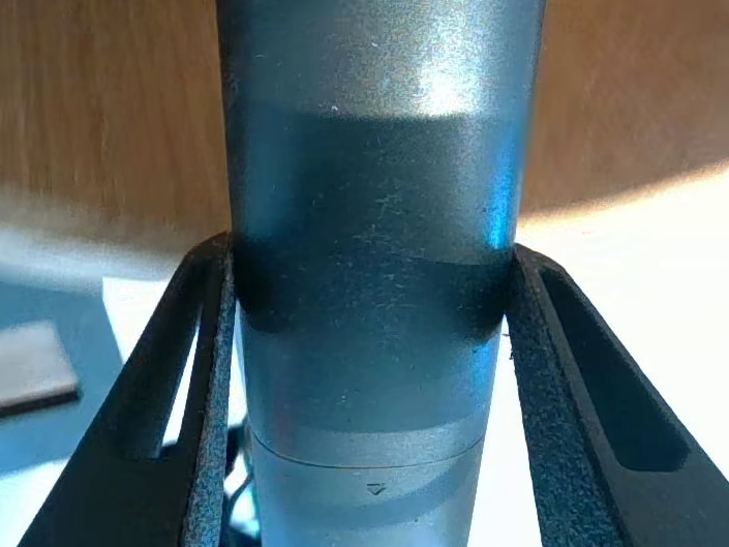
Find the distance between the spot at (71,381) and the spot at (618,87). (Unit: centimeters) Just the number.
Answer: 27.3
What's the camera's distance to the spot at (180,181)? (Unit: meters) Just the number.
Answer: 0.150
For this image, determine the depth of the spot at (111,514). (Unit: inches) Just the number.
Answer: 3.0
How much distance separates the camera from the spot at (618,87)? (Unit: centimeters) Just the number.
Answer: 21.1
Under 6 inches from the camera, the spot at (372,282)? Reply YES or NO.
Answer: YES
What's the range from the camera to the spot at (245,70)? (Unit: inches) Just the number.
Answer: 4.3
